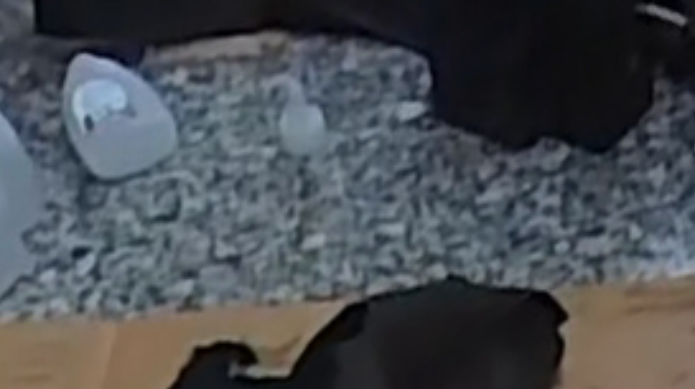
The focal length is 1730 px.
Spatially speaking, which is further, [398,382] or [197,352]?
[197,352]

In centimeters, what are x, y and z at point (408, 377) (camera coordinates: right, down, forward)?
(1.7, 5.0, 47.6)

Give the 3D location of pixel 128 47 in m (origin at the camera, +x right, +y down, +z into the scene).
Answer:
(-0.081, -0.055, 0.649)

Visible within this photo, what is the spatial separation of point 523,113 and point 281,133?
8.9cm

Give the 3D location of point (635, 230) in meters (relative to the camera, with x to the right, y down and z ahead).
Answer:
(0.092, 0.012, 0.549)

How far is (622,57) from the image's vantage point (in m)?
0.57

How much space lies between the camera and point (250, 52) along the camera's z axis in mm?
650

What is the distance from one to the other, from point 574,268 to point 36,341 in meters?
0.17

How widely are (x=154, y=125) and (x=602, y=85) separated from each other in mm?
157

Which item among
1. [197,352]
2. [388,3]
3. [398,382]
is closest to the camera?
[398,382]

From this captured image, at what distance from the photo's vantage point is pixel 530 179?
1.884ft

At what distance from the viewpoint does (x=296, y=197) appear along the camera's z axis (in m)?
0.59

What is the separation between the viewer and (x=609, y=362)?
0.49 m

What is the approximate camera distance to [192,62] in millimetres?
653

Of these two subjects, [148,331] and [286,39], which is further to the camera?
[286,39]

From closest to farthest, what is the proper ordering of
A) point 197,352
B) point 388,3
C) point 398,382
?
point 398,382, point 197,352, point 388,3

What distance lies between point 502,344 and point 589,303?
0.140ft

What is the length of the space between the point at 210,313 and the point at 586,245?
120 millimetres

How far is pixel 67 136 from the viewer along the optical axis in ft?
2.05

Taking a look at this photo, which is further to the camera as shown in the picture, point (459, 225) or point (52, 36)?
point (52, 36)

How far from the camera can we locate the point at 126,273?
57.5 cm

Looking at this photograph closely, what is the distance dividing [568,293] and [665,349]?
41mm

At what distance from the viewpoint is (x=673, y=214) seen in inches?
21.73
